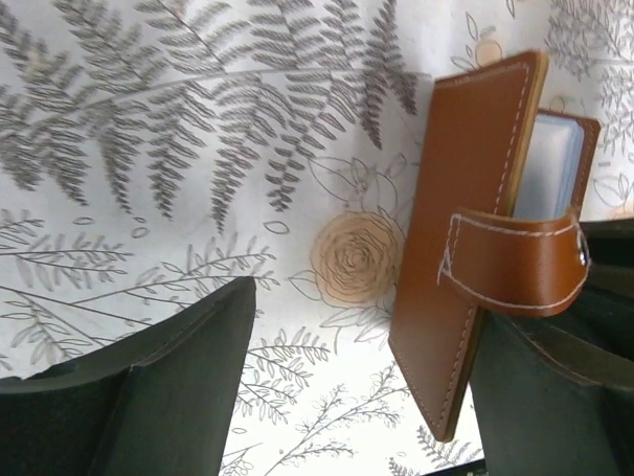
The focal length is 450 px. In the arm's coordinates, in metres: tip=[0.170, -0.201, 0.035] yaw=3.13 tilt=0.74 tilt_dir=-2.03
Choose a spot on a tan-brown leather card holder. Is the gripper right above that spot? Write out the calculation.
Tan-brown leather card holder: pixel (492, 262)
Spot straight below the gripper: (328, 261)
Gap right in the image ≈ 0.014 m
Gap up in the image ≈ 0.021 m
Image right, in the arm's axes = (cos(yaw), sin(yaw)) = (cos(3.13), sin(3.13)) = (-1.000, 0.012)
Image up, in the arm's axes = (-sin(yaw), cos(yaw)) = (-0.012, -1.000)
Move = gap right × image right + gap up × image up = 0.014 × (-1.000, 0.012) + 0.021 × (-0.012, -1.000) = (-0.014, -0.021) m
Target = tip + move = (0.170, -0.201) + (-0.014, -0.021) = (0.156, -0.222) m
Length of the move = √((-0.014)² + (-0.021)²) = 0.025 m
Lined up (within 0.02 m)? 0.025 ≥ 0.02, so no
